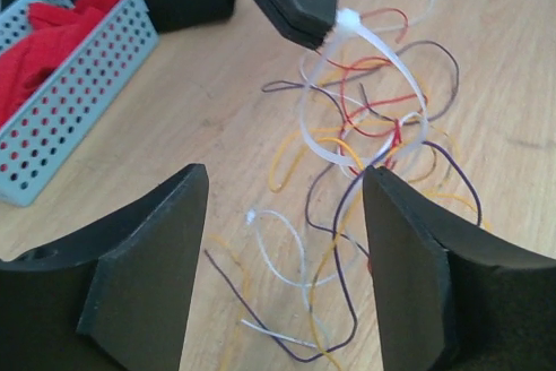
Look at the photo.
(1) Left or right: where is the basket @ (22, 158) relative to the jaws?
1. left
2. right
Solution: 1.
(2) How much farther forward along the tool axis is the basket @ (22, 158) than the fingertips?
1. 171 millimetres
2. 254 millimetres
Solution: 1.
